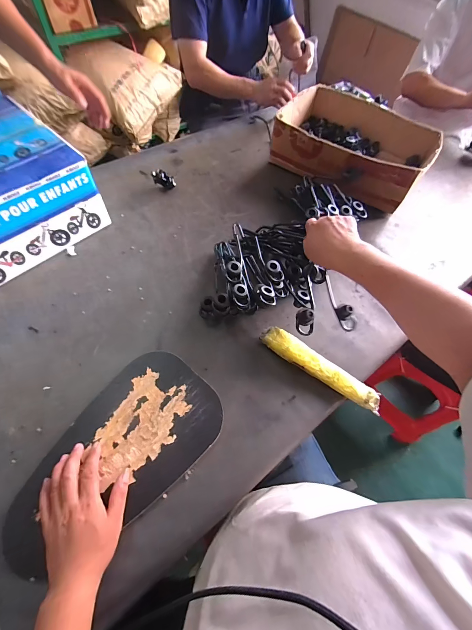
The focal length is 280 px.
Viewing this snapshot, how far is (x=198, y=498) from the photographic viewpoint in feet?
1.407

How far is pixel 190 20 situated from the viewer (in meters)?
0.864

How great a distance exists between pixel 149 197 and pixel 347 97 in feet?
2.352

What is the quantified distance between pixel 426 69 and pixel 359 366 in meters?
1.247

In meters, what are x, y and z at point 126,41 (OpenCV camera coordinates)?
(-0.618, -1.536, 1.548)

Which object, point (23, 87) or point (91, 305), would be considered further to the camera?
point (23, 87)

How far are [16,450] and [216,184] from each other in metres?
0.766

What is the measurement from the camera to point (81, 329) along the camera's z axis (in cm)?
57.5

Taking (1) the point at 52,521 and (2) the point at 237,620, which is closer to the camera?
(2) the point at 237,620

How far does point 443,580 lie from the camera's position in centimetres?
18.3

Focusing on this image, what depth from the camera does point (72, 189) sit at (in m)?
0.581

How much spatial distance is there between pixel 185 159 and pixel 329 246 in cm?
64.4

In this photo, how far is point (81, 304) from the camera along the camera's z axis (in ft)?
1.966

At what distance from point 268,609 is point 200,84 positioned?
4.274 ft

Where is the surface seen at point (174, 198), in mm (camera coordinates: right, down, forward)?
(-173, -330, 778)

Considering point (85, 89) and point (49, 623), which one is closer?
point (49, 623)

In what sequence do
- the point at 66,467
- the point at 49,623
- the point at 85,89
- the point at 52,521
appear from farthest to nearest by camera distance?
the point at 85,89, the point at 66,467, the point at 52,521, the point at 49,623

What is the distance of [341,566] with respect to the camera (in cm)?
23.3

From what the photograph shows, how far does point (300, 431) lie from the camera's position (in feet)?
1.581

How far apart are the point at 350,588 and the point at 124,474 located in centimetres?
34.3

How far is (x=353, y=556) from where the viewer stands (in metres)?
0.236

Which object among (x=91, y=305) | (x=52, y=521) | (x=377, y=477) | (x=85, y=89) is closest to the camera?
(x=52, y=521)

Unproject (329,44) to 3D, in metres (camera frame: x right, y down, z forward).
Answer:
(0.642, -1.850, 1.883)
